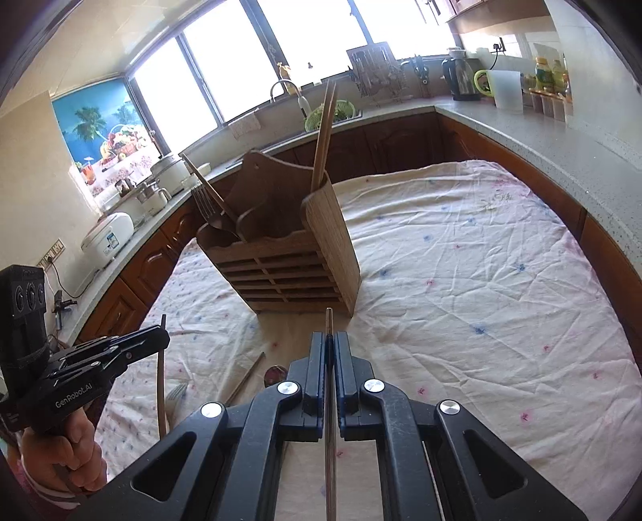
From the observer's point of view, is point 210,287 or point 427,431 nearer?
point 427,431

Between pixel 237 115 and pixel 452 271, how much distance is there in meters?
2.008

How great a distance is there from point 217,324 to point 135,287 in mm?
909

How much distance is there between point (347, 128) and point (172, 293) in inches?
38.31

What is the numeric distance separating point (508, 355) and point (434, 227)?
209mm

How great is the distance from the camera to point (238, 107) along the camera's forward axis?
1.550 m

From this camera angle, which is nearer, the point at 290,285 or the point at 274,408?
the point at 274,408

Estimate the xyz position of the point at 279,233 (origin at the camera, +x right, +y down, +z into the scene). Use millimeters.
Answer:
(-48, -43, 246)

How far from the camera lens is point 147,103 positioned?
4.675ft

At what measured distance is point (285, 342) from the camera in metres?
0.271

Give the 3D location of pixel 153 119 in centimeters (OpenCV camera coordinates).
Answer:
(-161.5, -145.3, 152.9)

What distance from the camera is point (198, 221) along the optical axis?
1340 millimetres

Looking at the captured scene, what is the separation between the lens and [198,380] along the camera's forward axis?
0.270 meters

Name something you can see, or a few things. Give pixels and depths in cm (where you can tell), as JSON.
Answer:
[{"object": "fork", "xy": [176, 394], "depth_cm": 25.5}, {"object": "thin metal utensil handle", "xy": [329, 432]}, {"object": "chopstick", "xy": [244, 379], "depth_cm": 25.0}, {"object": "spoon", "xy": [275, 374], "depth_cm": 22.5}, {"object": "cloth", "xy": [461, 280], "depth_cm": 24.2}]

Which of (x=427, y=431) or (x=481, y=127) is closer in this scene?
(x=427, y=431)

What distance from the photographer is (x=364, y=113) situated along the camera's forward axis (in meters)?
1.052

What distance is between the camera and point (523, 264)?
21.7 cm

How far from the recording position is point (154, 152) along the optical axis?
164.9cm
